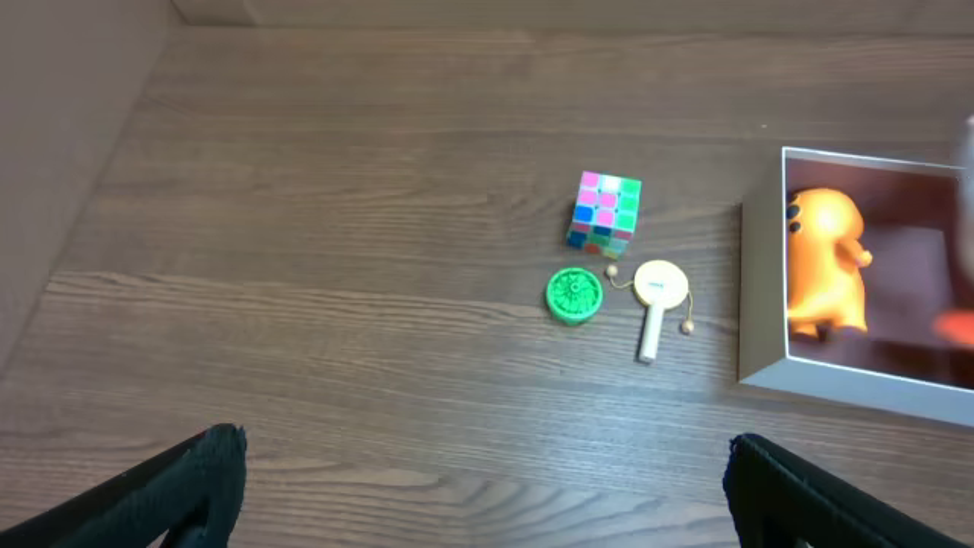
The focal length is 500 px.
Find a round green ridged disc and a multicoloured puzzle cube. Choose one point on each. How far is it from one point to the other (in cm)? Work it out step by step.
Round green ridged disc: pixel (572, 296), depth ≈ 46.0 cm
Multicoloured puzzle cube: pixel (606, 204), depth ≈ 45.7 cm
Difference in the image plane ≈ 9.0 cm
Depth difference = 46.0 − 45.7 = 0.3 cm
Total distance = √(difference in the image plane² + depth difference²) = √(9.0² + 0.3²) = 9.0 cm
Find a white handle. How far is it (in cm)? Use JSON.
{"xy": [655, 314], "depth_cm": 45.9}
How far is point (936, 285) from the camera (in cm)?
46.1
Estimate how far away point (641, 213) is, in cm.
51.5
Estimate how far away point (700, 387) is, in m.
0.442
